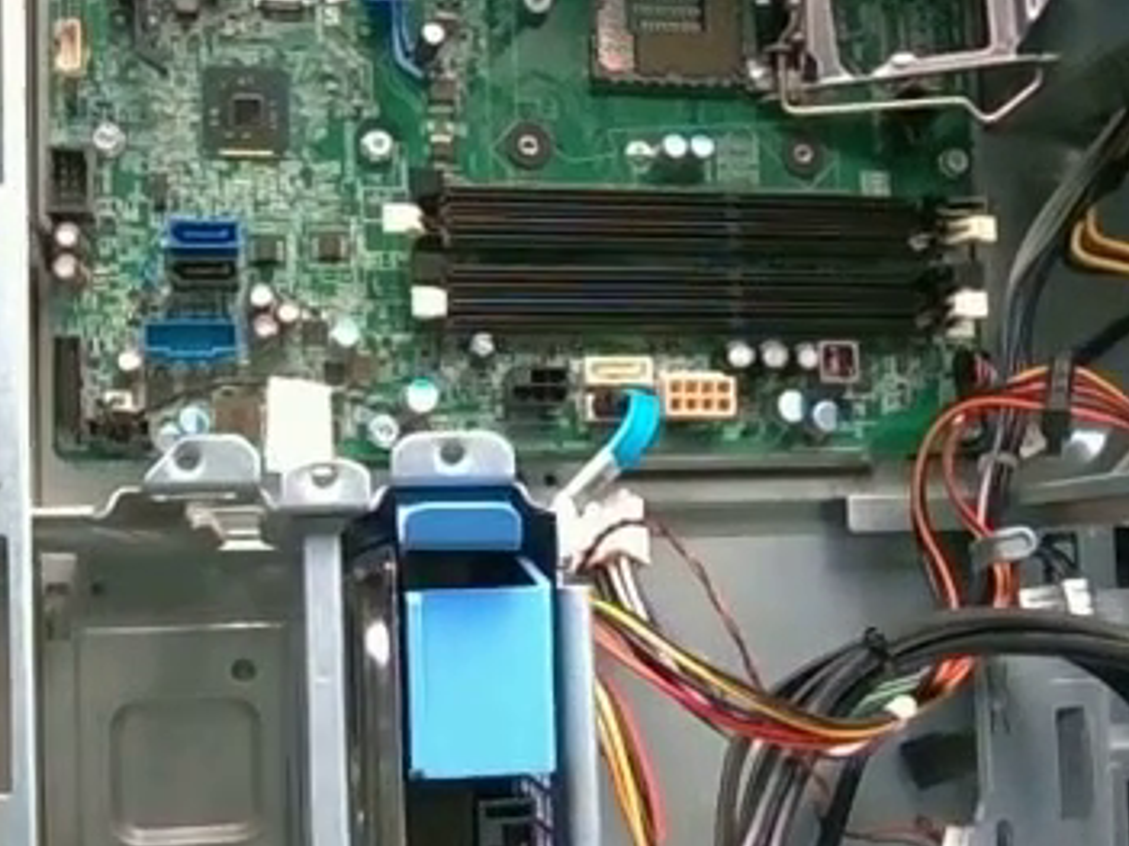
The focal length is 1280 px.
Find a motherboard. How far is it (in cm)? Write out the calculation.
Position in the image: (439, 127)
Opposite edges: (46, 94), (953, 94)
Size in pixels = 953 - 46 = 907 px
Real size ~ 24.1 cm
Distance = focal length * real size / size in pixels = 1280 * 24.1 / 907 = 34.0 cm
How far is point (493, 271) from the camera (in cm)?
32.9
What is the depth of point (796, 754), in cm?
29.7
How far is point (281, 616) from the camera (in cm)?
33.4
